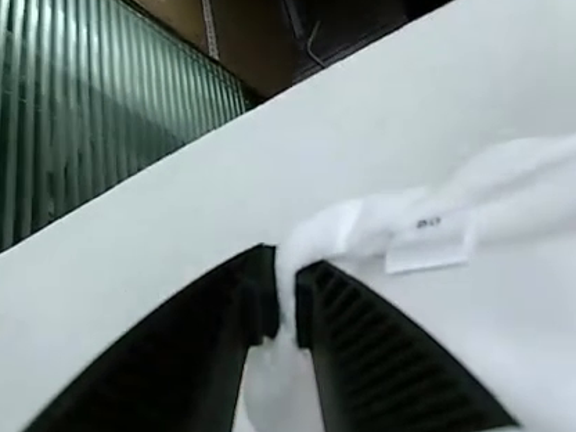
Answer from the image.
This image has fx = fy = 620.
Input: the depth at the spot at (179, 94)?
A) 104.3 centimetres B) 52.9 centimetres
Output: A
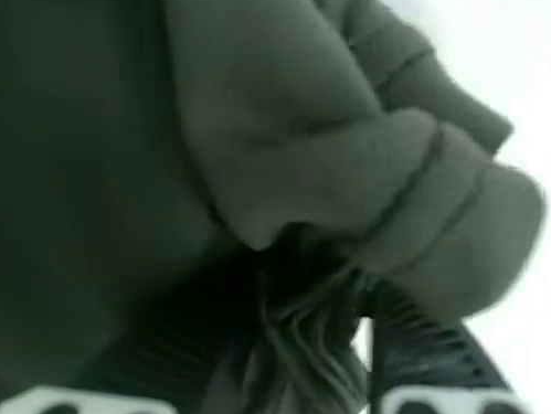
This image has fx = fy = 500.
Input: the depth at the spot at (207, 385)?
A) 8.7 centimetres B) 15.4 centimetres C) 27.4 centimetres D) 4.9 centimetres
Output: A
